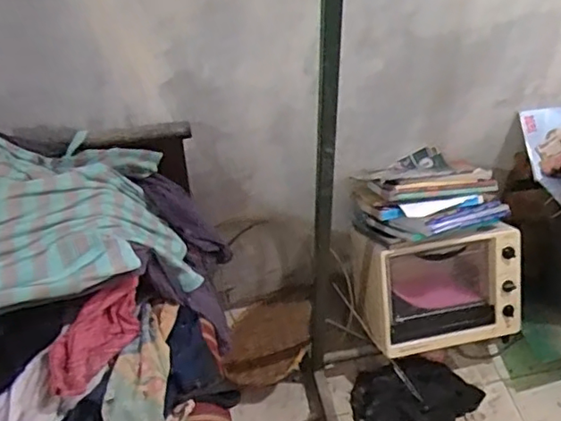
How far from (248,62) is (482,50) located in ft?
1.891

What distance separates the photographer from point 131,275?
1038 millimetres

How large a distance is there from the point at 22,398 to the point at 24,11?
0.712m

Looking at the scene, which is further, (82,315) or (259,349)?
(259,349)

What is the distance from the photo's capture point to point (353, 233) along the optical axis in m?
1.607

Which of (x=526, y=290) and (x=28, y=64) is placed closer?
(x=28, y=64)

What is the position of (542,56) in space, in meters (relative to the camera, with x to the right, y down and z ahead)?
(0.671, -0.394, 1.443)

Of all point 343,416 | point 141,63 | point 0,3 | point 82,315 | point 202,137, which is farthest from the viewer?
point 343,416

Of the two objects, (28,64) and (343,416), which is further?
(343,416)

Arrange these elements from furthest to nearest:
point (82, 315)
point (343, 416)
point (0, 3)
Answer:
point (343, 416) > point (0, 3) > point (82, 315)

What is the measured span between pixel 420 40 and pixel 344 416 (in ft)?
3.316

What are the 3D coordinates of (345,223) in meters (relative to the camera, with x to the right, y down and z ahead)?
(0.189, 0.039, 1.686)

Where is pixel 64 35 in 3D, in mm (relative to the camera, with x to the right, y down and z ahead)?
(-432, -353, 1216)

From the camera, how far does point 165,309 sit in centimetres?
115.0

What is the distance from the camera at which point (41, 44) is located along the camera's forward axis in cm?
121.4

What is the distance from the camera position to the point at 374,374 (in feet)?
5.388

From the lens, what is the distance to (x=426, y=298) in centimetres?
161.2

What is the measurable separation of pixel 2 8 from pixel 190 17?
34.9 cm

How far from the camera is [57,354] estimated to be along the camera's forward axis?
0.997 metres

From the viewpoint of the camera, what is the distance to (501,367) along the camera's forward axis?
1.689m

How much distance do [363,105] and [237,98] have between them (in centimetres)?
32.4

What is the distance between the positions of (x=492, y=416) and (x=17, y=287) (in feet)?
4.198

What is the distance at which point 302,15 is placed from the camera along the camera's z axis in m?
1.307
